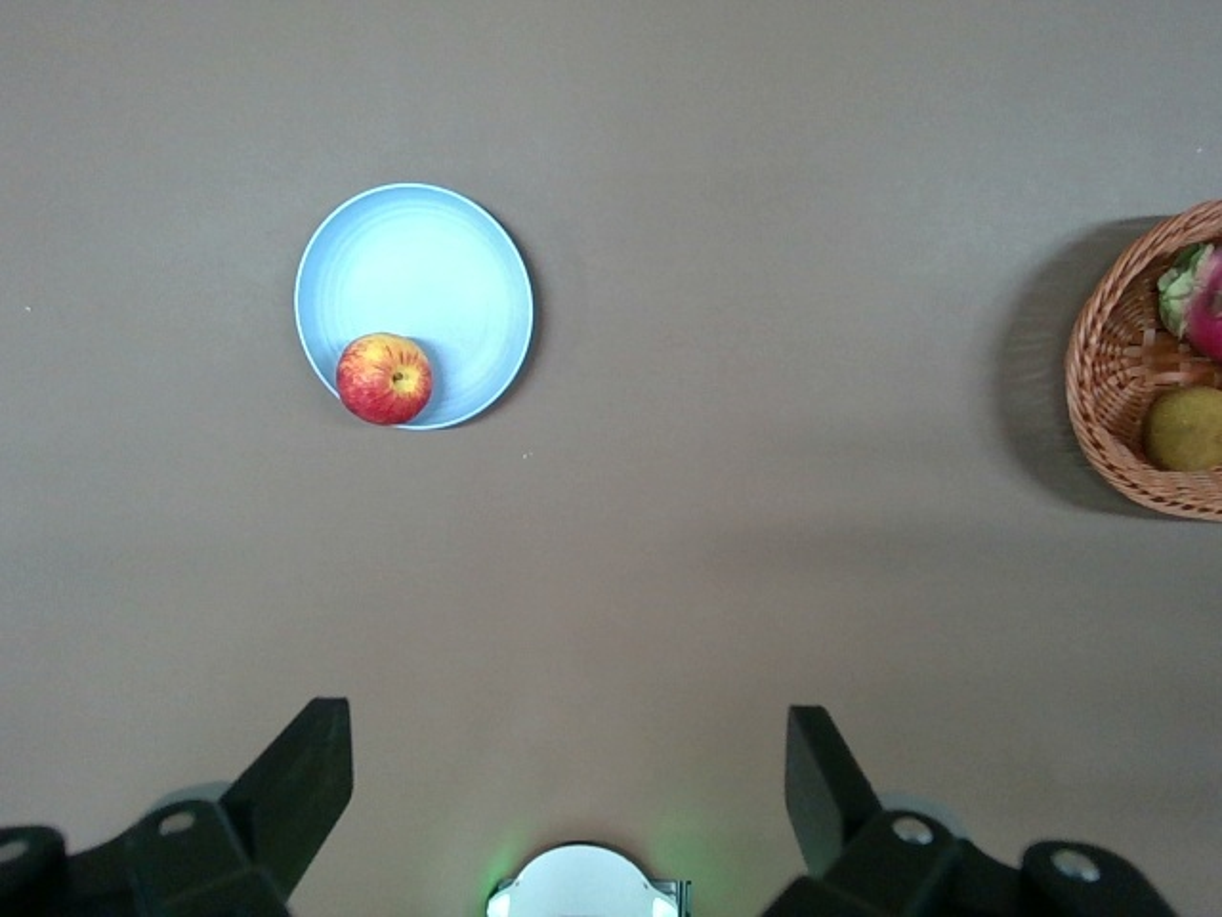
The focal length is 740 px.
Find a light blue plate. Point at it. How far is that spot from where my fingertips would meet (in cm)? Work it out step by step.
Where the fingertips would meet: pixel (570, 746), depth ≈ 16.4 cm
Light blue plate: pixel (419, 268), depth ≈ 62.0 cm
Ahead = object depth − fingertip depth = 62.0 − 16.4 = 45.6 cm
Right of the fingertips ≈ -15.6 cm
Down from the fingertips ≈ -22.9 cm
Distance = √(ahead² + right² + down²) = √(45.6² + (-15.6)² + (-22.9)²) = 53.4 cm
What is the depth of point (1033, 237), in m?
0.607
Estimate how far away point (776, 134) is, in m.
0.598
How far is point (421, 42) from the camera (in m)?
0.593
